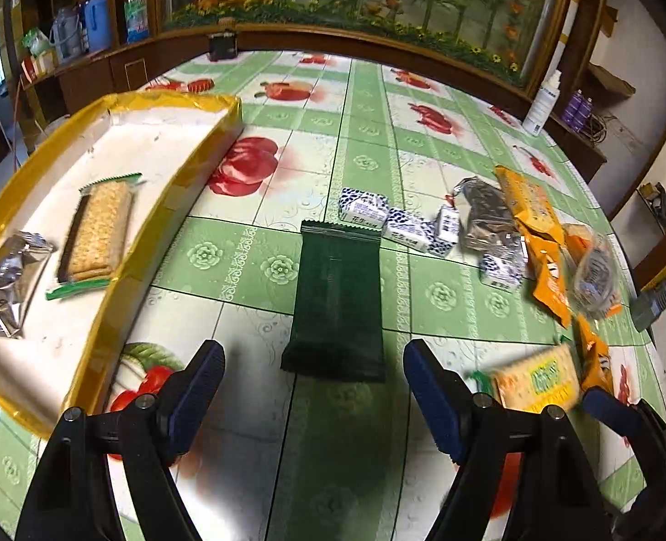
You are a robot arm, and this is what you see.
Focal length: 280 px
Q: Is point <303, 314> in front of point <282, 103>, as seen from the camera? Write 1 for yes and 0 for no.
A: 1
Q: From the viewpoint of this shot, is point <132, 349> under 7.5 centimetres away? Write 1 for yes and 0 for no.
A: 0
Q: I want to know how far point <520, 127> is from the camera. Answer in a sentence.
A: Along the camera's viewing axis, point <520, 127> is 46.2 centimetres out.
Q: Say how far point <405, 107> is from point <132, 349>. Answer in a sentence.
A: Measured in 3D, the distance from point <405, 107> to point <132, 349> is 42.1 centimetres.
